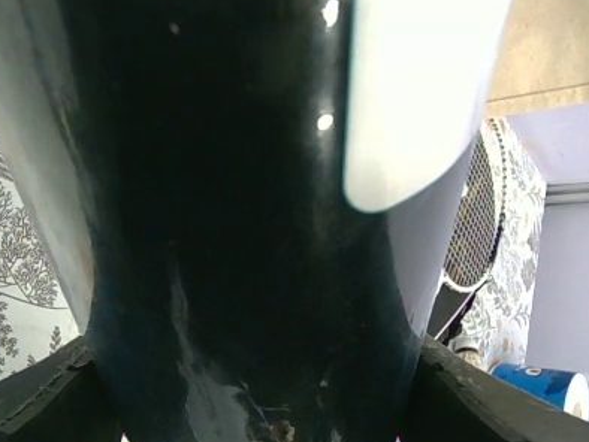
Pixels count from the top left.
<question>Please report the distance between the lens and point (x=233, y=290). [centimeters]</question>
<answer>Approximately 7.4 centimeters</answer>
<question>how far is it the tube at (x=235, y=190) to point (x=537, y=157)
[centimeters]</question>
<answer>Approximately 99.7 centimeters</answer>
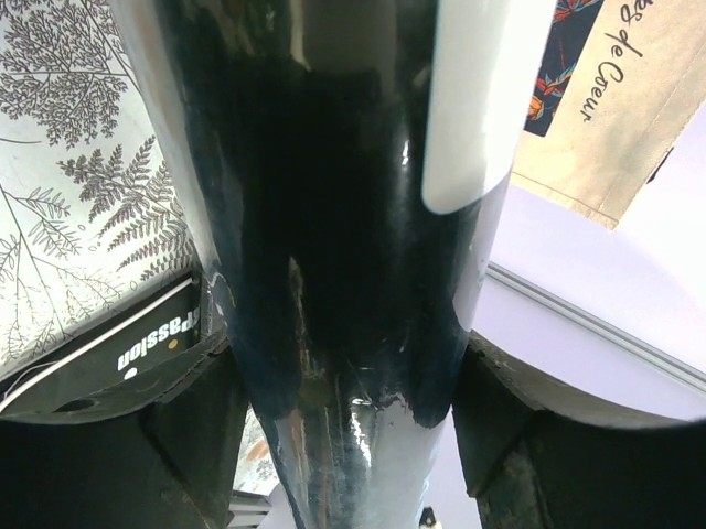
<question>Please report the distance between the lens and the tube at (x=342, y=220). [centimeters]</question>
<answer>Approximately 7.1 centimeters</answer>
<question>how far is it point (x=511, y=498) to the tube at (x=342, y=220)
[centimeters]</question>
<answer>Approximately 6.3 centimeters</answer>
